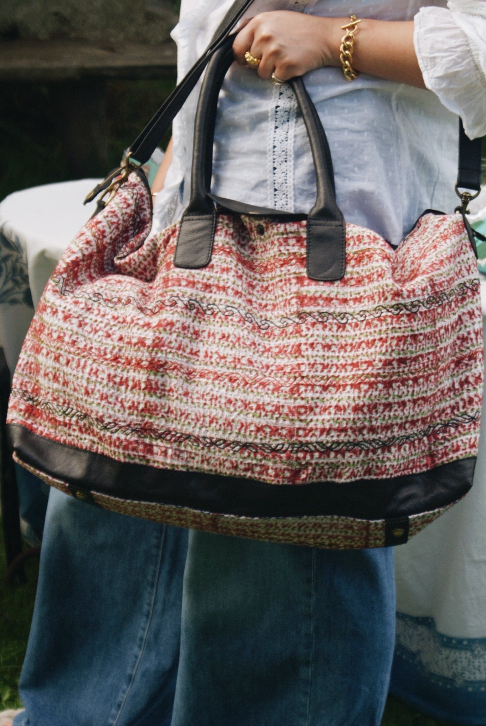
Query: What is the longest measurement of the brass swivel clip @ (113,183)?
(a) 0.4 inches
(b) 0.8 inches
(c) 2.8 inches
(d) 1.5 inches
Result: c
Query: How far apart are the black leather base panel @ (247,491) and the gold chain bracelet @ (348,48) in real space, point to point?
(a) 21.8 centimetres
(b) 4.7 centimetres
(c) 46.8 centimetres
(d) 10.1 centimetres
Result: c
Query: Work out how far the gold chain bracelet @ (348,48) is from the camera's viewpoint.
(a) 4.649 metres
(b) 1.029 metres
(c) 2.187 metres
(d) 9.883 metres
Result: b
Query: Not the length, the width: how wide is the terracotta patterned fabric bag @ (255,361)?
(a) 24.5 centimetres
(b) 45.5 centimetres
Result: b
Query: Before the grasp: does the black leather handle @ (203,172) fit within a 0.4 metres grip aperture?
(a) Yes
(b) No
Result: a
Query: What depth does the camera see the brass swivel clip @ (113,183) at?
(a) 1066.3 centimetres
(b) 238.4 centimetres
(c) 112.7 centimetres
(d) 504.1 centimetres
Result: c
